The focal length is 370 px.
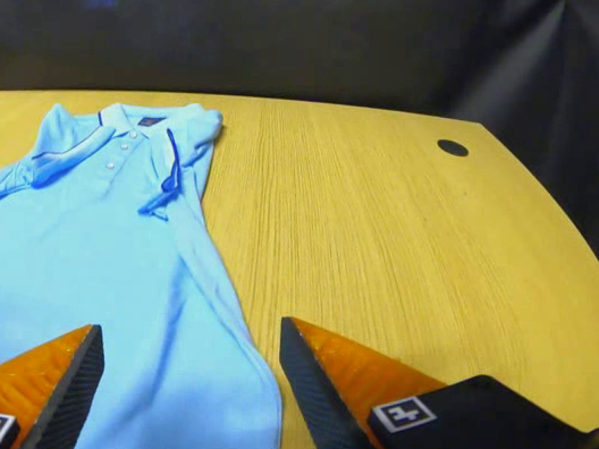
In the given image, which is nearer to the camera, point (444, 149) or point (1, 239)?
point (1, 239)

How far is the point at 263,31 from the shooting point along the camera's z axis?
0.524 m

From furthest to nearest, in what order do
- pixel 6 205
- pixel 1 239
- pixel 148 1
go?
pixel 148 1, pixel 6 205, pixel 1 239

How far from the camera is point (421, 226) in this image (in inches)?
14.87

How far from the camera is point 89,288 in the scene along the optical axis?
244 mm

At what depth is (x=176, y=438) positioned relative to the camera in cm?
17.7

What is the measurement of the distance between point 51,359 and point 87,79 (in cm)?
64.4

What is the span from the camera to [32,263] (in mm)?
245

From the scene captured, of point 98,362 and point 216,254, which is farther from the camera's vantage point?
point 216,254

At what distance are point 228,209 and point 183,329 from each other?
0.153 meters

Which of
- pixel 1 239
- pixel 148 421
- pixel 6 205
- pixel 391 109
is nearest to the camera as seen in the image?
pixel 148 421

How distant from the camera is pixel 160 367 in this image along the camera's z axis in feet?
0.697

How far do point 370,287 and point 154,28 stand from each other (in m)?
0.552

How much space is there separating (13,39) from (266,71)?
49.2cm

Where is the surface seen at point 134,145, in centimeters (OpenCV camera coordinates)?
(-20.5, -11.2, 41.1)

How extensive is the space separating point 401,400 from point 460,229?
33.2cm

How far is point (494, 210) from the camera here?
1.387 feet

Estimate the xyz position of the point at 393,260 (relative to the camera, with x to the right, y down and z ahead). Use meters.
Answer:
(0.089, 0.039, 0.332)

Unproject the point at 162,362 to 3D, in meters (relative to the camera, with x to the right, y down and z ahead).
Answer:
(-0.083, 0.108, 0.216)

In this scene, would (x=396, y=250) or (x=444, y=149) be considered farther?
(x=444, y=149)

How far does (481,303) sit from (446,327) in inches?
2.10

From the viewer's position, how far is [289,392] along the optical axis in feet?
0.717

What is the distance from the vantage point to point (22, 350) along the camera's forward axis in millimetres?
186
